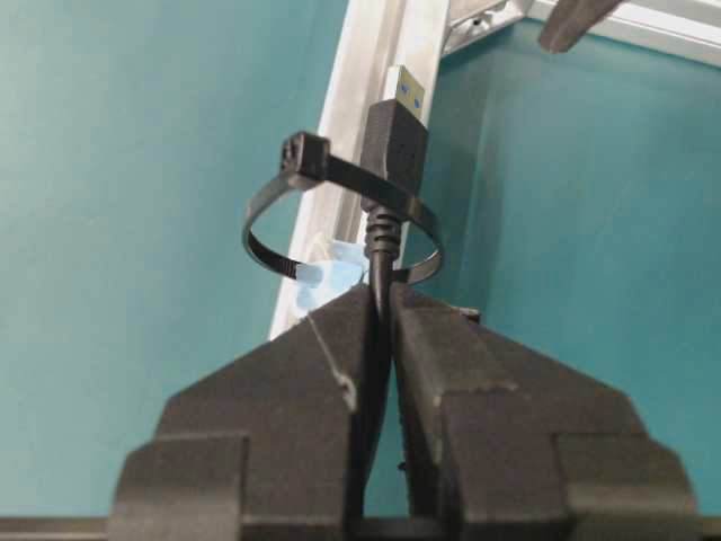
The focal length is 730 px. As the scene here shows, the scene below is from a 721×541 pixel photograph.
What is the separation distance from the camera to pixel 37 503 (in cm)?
18.8

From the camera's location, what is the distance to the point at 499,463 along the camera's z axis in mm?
72

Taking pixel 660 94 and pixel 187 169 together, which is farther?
pixel 660 94

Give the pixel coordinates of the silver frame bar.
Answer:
(361,103)

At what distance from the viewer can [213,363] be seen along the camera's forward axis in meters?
0.206

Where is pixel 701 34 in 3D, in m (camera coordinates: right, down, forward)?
(0.120, -0.085, 0.253)

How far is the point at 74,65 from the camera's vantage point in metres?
0.232

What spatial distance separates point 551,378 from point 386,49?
0.510 ft

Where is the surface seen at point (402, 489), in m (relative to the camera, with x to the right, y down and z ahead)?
(0.013, 0.057, 0.200)

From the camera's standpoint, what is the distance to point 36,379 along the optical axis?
7.81 inches

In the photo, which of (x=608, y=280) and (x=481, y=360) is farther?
(x=608, y=280)

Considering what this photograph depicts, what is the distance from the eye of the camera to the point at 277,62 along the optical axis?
0.242 metres

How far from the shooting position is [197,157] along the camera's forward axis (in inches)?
8.92

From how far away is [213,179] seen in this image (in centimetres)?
22.5

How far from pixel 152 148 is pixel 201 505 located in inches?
7.00

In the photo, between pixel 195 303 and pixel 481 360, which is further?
pixel 195 303

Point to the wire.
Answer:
[384, 255]

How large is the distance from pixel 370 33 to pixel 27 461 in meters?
0.155

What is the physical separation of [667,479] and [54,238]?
7.37 inches
